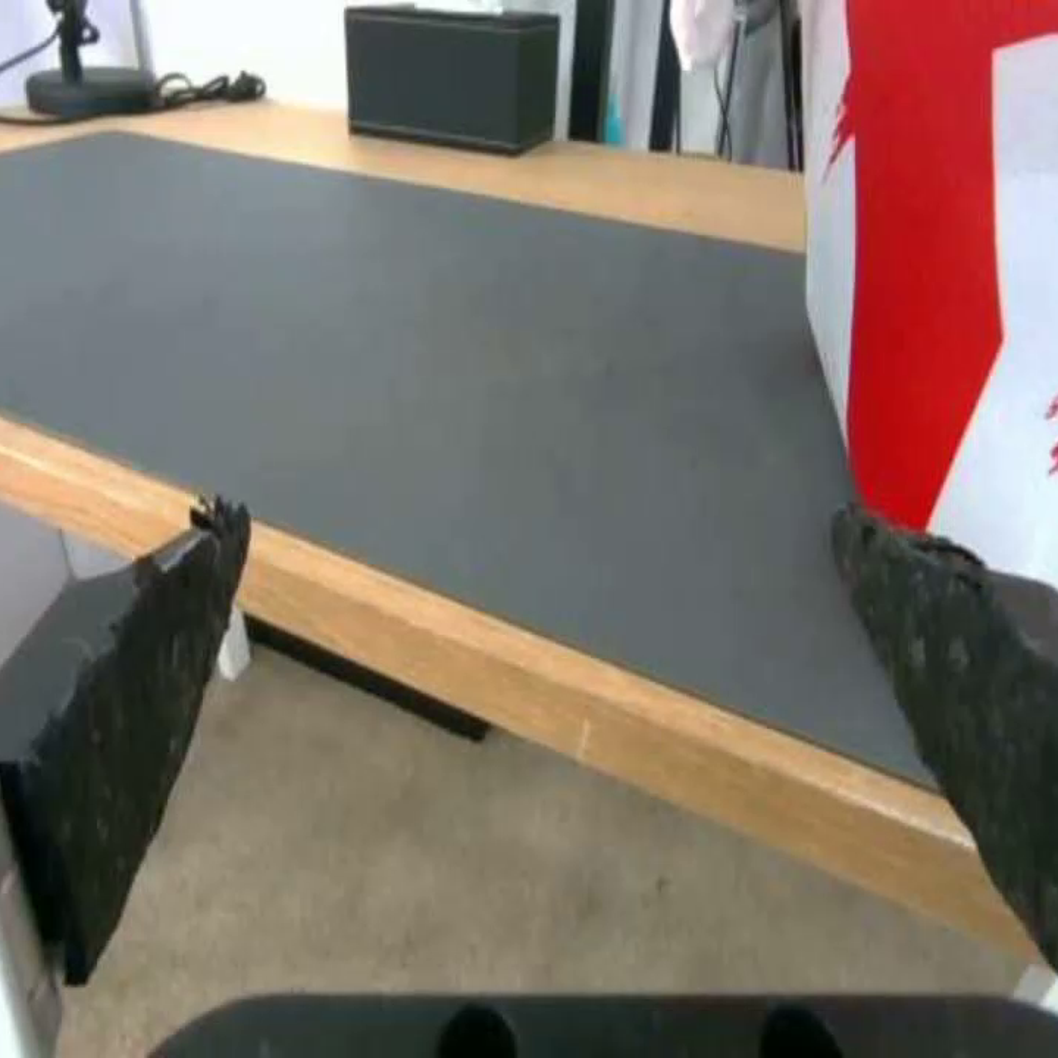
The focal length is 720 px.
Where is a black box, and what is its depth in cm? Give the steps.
Position in the image: (451, 77)
Edges: (347, 75), (555, 85)
Size in the image = sqrt((555 - 347)^2 + (85 - 75)^2) = 208 px
Physical size: about 22.8 cm
Depth = focal length * physical size / size in the image = 720 * 22.8 / 208 = 78.9 cm
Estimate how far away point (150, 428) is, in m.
0.343
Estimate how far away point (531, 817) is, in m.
1.195
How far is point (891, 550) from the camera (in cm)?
11.3
